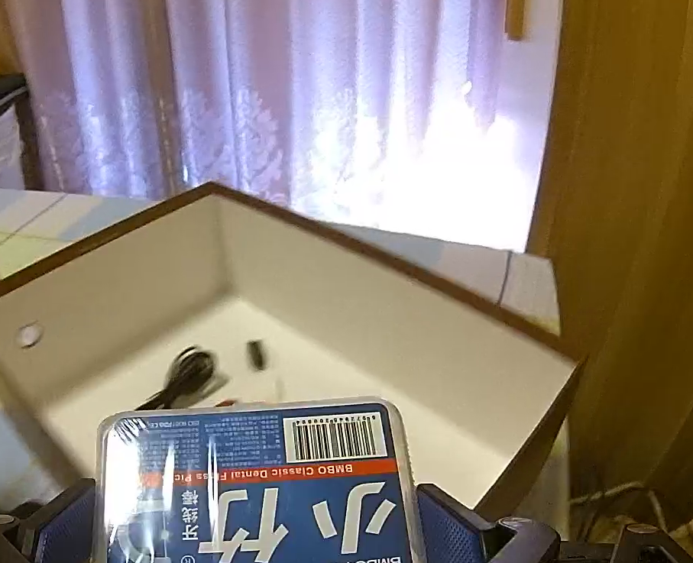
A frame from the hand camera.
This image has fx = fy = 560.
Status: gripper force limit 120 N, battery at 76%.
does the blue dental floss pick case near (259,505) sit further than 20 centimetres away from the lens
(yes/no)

no

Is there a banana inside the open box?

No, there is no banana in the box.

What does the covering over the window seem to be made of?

Thin, light fabric

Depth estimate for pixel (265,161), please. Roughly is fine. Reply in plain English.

The distance from the camera to pixel (265,161) is 159 centimetres.

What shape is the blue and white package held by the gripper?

It is a flat rectangle with rounded corners.

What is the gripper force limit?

The gripper force limit is 120 N.

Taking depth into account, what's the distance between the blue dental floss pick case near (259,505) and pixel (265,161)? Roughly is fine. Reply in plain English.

The blue dental floss pick case near (259,505) and pixel (265,161) sit about 154 centimetres from each other.

